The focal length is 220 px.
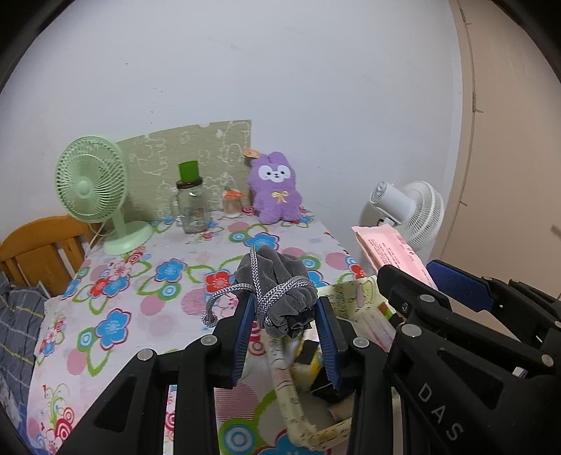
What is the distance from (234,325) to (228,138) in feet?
2.037

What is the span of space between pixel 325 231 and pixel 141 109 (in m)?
0.654

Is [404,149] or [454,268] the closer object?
[454,268]

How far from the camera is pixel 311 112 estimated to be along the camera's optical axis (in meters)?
0.596

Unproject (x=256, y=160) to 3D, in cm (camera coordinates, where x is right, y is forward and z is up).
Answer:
(-7.8, 60.5, 25.0)

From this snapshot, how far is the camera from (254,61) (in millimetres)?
462

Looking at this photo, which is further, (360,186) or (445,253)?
(445,253)

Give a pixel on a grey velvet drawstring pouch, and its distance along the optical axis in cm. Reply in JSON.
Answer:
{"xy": [277, 280], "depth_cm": 12.8}

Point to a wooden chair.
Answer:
(39, 252)

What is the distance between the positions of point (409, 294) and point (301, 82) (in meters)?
0.692

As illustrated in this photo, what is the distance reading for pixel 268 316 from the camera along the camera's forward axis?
11.4 centimetres

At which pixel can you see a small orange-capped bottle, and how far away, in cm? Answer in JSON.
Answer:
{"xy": [233, 203], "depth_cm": 60.4}

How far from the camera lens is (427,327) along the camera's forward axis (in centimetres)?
6.1

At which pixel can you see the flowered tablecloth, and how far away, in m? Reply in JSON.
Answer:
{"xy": [140, 280], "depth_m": 0.386}

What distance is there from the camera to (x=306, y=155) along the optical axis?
0.673m

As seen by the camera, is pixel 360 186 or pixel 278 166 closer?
pixel 278 166

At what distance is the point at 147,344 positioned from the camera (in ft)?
0.860

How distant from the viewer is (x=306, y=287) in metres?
0.124

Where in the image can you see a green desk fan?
(91,182)

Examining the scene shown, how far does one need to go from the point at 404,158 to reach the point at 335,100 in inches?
16.13

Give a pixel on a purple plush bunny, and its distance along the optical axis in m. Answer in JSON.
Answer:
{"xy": [275, 189], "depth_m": 0.574}

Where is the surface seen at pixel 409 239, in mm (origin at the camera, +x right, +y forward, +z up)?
(430, 645, 16)

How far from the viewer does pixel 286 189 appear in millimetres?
585
